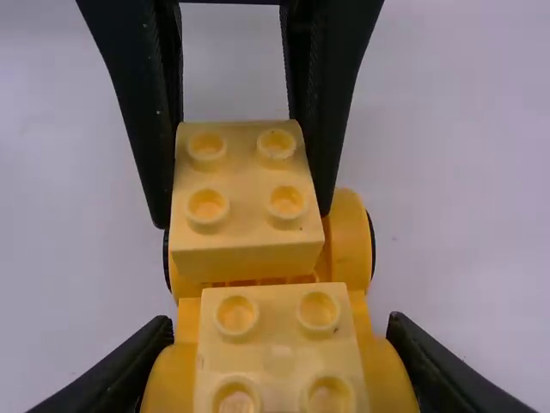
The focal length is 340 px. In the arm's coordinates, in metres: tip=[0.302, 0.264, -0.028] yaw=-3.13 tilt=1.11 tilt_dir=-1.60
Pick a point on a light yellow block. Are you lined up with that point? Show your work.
Light yellow block: at (278, 350)
Going straight down, the gripper lands at: (278, 334)
Error right in the image ~ -0.002 m
Error up in the image ~ -0.012 m
Image right, in the arm's axes = (cos(yaw), sin(yaw)) = (cos(-3.13), sin(-3.13)) = (-1.000, -0.012)
Image up, in the arm's axes = (-sin(yaw), cos(yaw)) = (0.012, -1.000)
Move = error right * image right + error up * image up = -0.002 * (-1.000, -0.012) + (-0.012) * (0.012, -1.000) = (0.002, 0.012) m
Goal = tip + move = (0.302, 0.264) + (0.002, 0.012) = (0.304, 0.276) m
Length of the move = sqrt(0.002**2 + 0.012**2) = 0.012 m
Lined up (within 0.02 m)? 0.012 < 0.02, so yes
